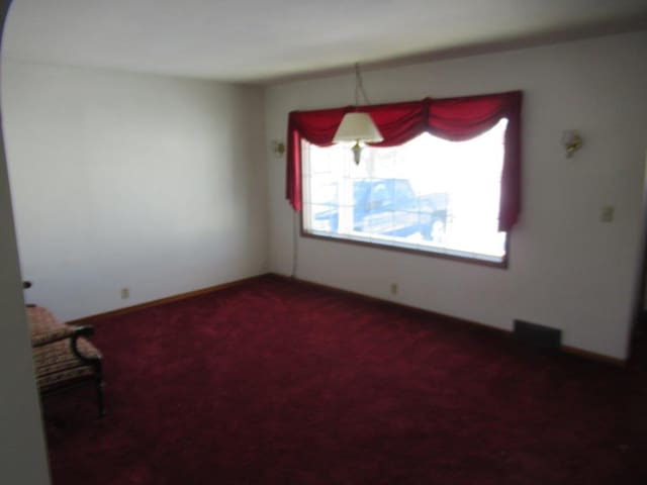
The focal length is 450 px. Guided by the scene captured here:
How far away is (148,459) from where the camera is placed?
2.44 m

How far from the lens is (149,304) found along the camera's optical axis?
4902mm

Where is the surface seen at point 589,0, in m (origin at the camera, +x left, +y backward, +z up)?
(-1.42, -2.40, 1.29)

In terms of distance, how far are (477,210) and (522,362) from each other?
4.41 ft

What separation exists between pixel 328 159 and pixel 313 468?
363 centimetres

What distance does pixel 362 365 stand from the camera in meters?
3.47

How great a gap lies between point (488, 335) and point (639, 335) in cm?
129

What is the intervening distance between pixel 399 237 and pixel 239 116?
246 centimetres

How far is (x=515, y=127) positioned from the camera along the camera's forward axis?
362 cm

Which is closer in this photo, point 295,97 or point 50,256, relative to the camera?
point 50,256

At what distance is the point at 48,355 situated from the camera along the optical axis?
2777mm

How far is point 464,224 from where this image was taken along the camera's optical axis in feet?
13.6

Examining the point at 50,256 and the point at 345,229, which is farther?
the point at 345,229

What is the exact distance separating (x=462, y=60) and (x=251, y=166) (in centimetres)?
283

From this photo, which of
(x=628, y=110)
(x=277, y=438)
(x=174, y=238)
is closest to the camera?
(x=277, y=438)

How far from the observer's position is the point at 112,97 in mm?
4379

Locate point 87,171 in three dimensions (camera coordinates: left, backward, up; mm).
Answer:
(2262, -4309, 683)

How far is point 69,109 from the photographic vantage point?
4.13 metres

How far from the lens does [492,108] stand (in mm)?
3701

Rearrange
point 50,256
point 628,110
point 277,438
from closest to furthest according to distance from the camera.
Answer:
1. point 277,438
2. point 628,110
3. point 50,256

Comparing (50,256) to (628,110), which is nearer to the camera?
(628,110)

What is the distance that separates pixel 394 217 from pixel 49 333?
323 cm

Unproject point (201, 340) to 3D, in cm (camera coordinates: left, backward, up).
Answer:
(108, -399, -86)
